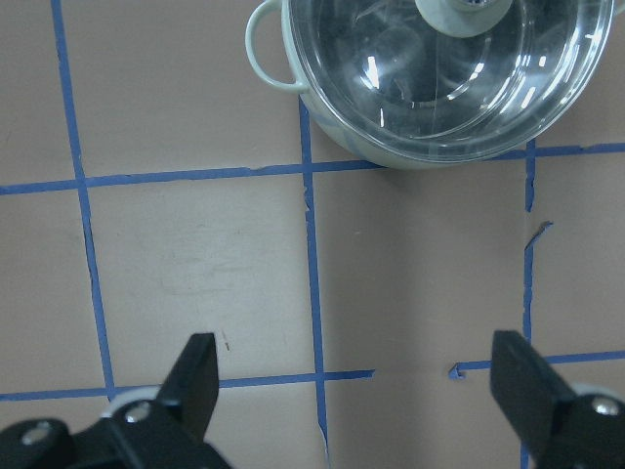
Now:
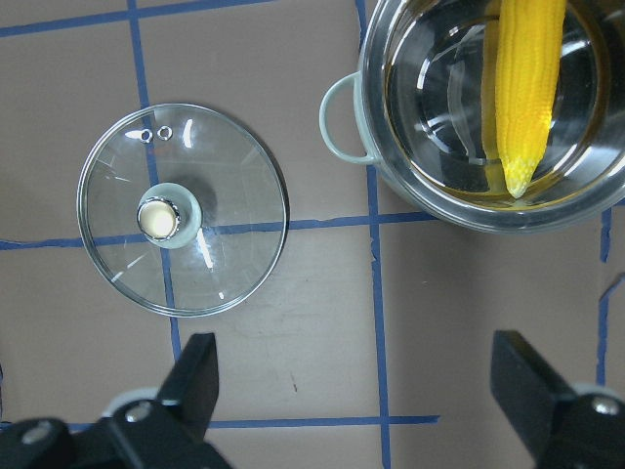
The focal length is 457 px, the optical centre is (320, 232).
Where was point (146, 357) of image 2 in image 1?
[64, 318]
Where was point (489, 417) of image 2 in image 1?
[423, 369]
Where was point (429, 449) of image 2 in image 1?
[364, 405]
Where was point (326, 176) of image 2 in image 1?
[258, 122]
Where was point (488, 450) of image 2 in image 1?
[422, 403]
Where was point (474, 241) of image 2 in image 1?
[407, 191]
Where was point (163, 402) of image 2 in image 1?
on the gripper
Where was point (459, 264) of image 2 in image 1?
[392, 214]
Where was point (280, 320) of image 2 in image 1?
[211, 275]
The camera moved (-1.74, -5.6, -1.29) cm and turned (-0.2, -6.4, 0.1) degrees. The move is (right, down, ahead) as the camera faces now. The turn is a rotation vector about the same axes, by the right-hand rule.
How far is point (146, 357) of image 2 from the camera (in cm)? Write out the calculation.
Same point in image 1: (64, 318)
Lens distortion: small
Without the rotation = (64, 318) rotated by (0.2, 6.4, -0.1) degrees = (128, 312)
Shift in y = 312 - 357 = -45 px
Pixels from centre = 312 - 232 = 80 px
Depth = (focal length · move down - pixels from centre · move ahead) / shift = (457 · (-5.6) - 80 · (-1.29)) / (-45) = (-2559.2 - (-103.2)) / (-45) = -2456 / (-45) = 54.6 cm
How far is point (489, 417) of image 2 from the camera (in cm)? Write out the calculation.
Same point in image 1: (423, 369)
Lens distortion: small
Without the rotation = (423, 369) rotated by (0.2, 6.4, -0.1) degrees = (478, 371)
Shift in y = 371 - 417 = -46 px
Pixels from centre = 371 - 232 = 139 px
Depth = (focal length · move down - pixels from centre · move ahead) / shift = (457 · (-5.6) - 139 · (-1.29)) / (-46) = (-2559.2 - (-179.31)) / (-46) = -2379.89 / (-46) = 51.7 cm
